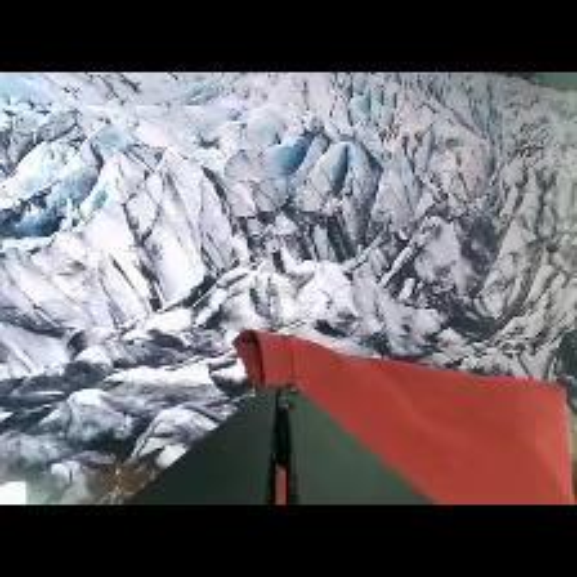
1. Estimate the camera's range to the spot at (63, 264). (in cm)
About 44.4 cm.
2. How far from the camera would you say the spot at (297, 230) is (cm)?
About 53.0 cm.
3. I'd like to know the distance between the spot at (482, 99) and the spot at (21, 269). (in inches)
About 19.3 in.
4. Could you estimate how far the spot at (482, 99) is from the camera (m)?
About 0.650 m.
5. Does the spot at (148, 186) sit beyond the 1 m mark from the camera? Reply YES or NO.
NO.
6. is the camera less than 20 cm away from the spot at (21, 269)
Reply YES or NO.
NO.
